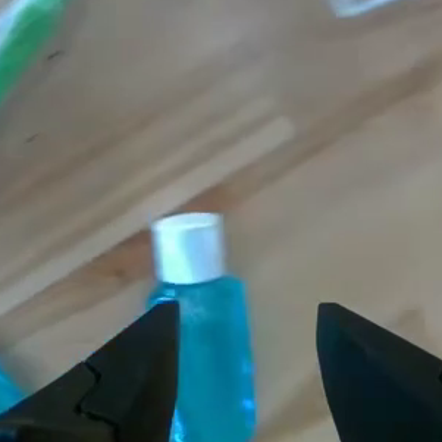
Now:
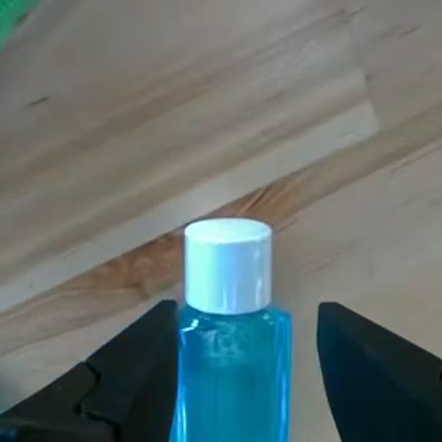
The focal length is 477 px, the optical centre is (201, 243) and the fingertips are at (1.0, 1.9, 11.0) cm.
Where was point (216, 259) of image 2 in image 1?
[182, 241]
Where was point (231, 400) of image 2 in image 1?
[202, 353]
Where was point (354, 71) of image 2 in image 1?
[270, 93]
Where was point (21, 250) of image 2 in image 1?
[29, 254]
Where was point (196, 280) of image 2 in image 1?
[166, 261]
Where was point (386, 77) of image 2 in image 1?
[295, 95]
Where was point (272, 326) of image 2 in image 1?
[230, 290]
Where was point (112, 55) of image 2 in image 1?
[88, 98]
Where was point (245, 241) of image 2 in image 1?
[203, 226]
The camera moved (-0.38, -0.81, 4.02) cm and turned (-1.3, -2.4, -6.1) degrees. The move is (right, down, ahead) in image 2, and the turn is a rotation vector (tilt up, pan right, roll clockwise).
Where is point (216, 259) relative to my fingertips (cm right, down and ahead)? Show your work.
In image 1: (182, 241)
Lens distortion: small
Without the rotation = (182, 241) rotated by (1.3, 2.4, 6.1) degrees = (203, 229)
Parallax in y = 229 - 259 = -30 px
Pixels from centre = 229 - 243 = -14 px
Depth = (focal length * move down - pixels from centre * move ahead) / parallax = (477 * (-0.81) - (-14) * 4.02) / (-30) = (-386.37 - (-56.28)) / (-30) = -330.09 / (-30) = 11.0 cm
Right of the camera = (x - centre x) * depth / focal length = (216 - 201) * 11.0 / 477 = 0.3 cm
Down from the camera = (y - centre y) * depth / focal length = (259 - 243) * 11.0 / 477 = 0.4 cm
From the fingertips = (right, down, depth) - fingertips = (0.3, 0.4, 11.0) - (1.0, 1.9, 11.0) = (-0.7, -1.5, 0.0) cm
If I closed now, would that point be between the fingertips? maybe
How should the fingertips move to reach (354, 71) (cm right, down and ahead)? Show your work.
In image 1: (270, 93)
Lens distortion: small
Without the rotation = (270, 93) rotated by (1.3, 2.4, 6.1) degrees = (308, 89)
Parallax in x = 308 - 354 = -46 px
Pixels from centre = 308 - 201 = 107 px
Depth = (focal length * move right - pixels from centre * move ahead) / parallax = (477 * (-0.38) - 107 * 4.02) / (-46) = (-181.26 - 430.14) / (-46) = -611.4 / (-46) = 13.3 cm
Right of the camera = (x - centre x) * depth / focal length = (354 - 201) * 13.3 / 477 = 4.3 cm
Down from the camera = (y - centre y) * depth / focal length = (71 - 243) * 13.3 / 477 = -4.8 cm
From the fingertips = (right, down, depth) - fingertips = (4.3, -4.8, 13.3) - (1.0, 1.9, 11.0) = (3.3, -6.7, 2.3) cm
If I closed now, would that point be between the fingertips? no
